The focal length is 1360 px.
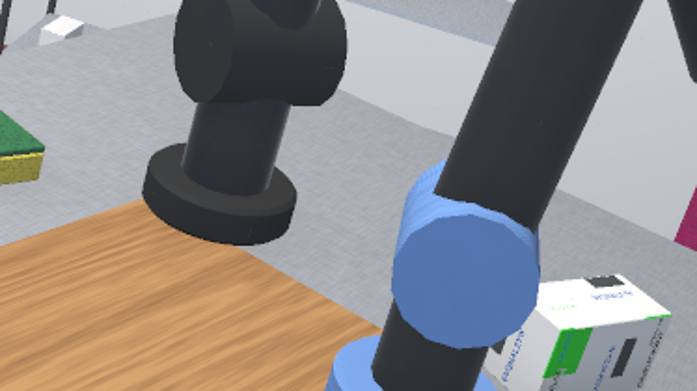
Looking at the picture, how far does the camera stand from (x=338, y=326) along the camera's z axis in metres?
1.080

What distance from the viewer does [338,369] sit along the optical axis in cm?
95.8

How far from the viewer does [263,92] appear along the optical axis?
1111 mm

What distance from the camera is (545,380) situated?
103.7 cm

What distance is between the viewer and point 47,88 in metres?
1.347

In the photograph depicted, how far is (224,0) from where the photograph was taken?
1.081 m

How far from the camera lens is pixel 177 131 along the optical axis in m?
1.341
